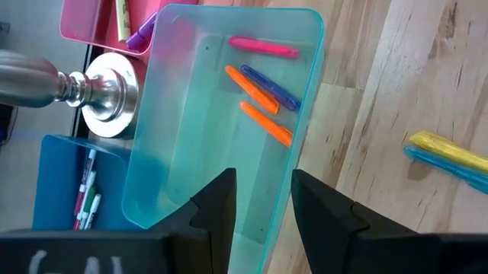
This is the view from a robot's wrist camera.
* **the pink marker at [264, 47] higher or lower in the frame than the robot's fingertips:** higher
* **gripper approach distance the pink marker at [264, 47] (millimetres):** 201
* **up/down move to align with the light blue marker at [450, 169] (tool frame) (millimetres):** down 41
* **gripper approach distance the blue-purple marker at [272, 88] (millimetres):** 183
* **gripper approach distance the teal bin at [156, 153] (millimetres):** 203
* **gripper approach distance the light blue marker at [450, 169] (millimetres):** 93
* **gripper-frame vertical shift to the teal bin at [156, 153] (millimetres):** down 73
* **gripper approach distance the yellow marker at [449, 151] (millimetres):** 96
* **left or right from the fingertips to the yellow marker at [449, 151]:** right
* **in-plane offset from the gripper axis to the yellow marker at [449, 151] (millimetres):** right 163, down 25
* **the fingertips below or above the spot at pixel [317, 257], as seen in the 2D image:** above
